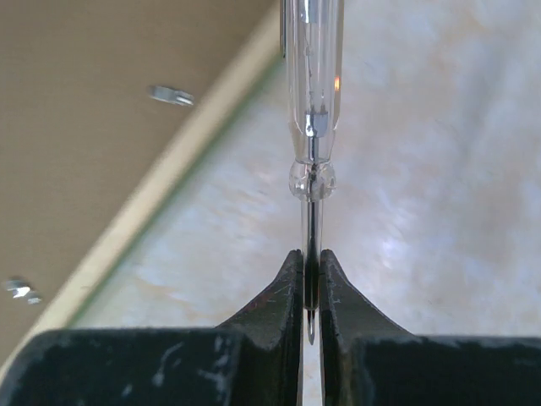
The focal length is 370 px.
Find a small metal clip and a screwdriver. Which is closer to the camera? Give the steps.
Small metal clip: at (163, 93), depth: about 22.5 cm
Screwdriver: at (307, 182), depth: about 10.8 cm
Comparison: 10.8 < 22.5
Closer to the camera: screwdriver
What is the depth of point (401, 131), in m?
0.23
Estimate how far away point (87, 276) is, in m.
0.24
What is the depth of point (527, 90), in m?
0.22
